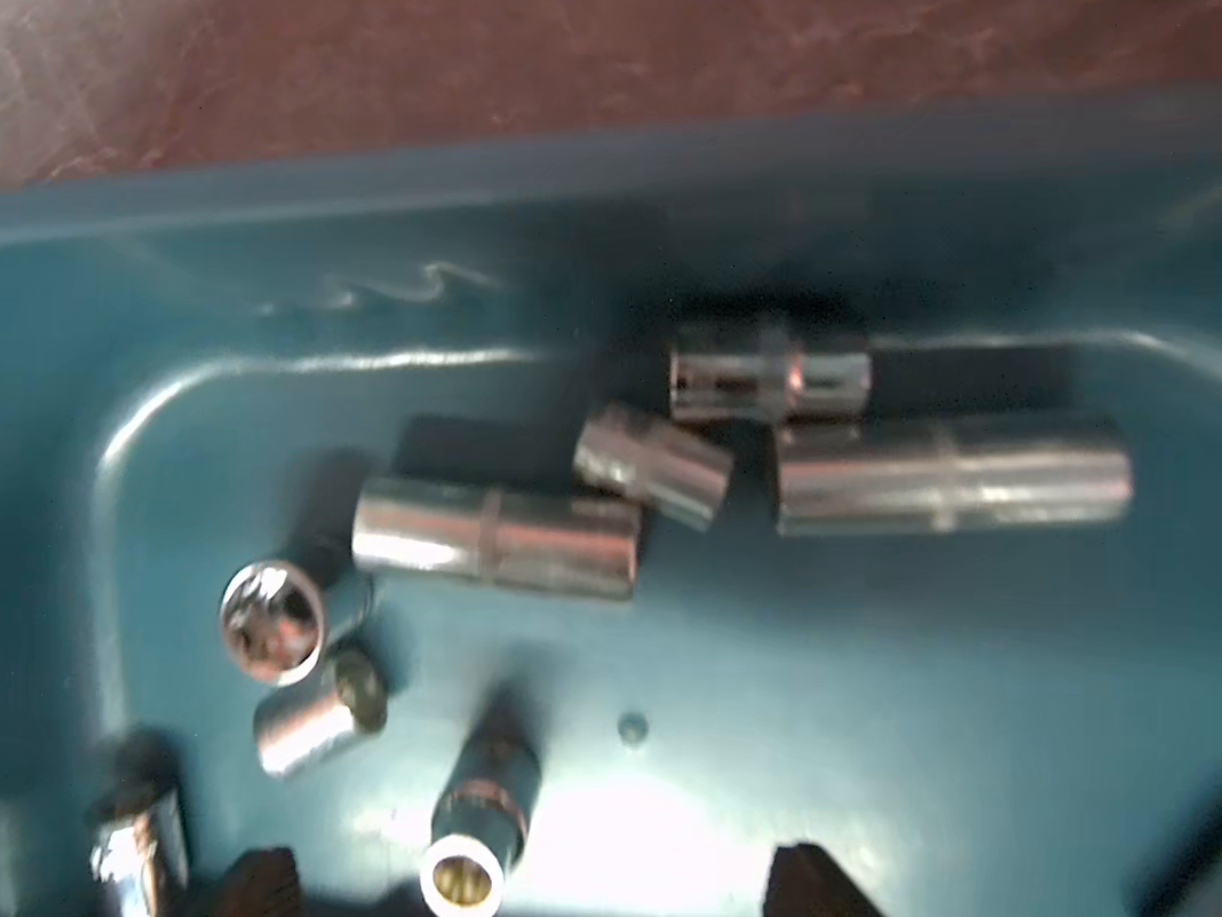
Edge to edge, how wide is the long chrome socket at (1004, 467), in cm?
1.5cm wide.
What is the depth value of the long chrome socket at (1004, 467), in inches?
The camera is 4.4in from the long chrome socket at (1004, 467).
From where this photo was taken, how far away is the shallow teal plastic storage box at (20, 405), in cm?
Roughly 13.1cm from the viewpoint.
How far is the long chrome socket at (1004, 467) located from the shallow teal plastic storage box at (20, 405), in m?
Around 0.157m, point to point.
